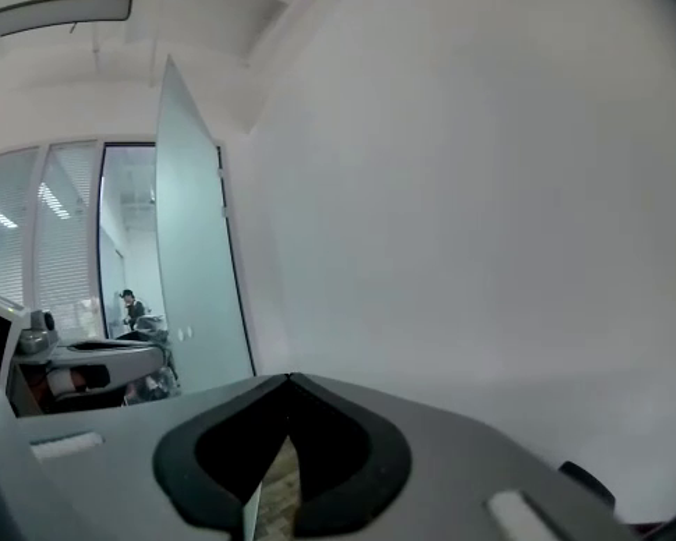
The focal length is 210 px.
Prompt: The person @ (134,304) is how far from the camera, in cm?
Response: about 82.6 cm

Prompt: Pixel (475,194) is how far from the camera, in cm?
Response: about 53.8 cm

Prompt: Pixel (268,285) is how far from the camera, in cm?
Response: about 138.2 cm

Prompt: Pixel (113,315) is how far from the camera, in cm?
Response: about 73.3 cm

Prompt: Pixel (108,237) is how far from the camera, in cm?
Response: about 75.0 cm

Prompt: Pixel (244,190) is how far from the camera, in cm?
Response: about 137.5 cm

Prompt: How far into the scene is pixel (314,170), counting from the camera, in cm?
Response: about 96.7 cm

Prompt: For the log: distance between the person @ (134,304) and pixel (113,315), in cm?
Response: about 13.8 cm

